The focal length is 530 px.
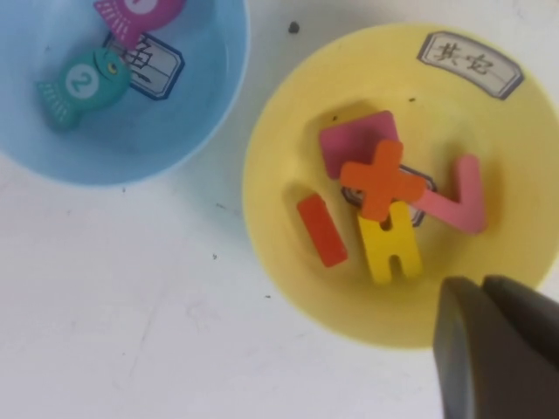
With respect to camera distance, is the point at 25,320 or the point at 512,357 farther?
the point at 25,320

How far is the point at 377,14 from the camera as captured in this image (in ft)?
0.796

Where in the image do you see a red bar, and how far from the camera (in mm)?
[321,230], 240 mm

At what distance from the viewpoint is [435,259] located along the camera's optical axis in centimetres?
23.9

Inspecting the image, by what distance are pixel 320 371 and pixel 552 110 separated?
149mm

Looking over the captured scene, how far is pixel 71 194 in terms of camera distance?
0.859ft

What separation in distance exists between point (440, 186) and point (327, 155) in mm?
53

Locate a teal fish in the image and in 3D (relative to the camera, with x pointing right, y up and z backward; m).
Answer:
(80, 80), at (-0.087, 0.061, -0.242)

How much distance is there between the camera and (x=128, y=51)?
9.76 inches

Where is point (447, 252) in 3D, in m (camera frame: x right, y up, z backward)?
(0.079, -0.017, -0.238)

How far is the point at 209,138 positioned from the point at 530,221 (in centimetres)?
12.9

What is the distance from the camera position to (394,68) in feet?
0.720

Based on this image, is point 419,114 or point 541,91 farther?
point 419,114

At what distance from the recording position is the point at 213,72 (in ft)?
0.817

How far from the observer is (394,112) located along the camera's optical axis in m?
0.239

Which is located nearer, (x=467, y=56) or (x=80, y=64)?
(x=467, y=56)

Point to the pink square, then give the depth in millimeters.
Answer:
(349, 140), 231 millimeters

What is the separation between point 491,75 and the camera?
0.664ft

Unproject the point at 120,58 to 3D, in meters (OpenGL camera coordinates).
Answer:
(-0.070, 0.073, -0.246)

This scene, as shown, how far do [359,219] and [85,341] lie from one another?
0.485 ft
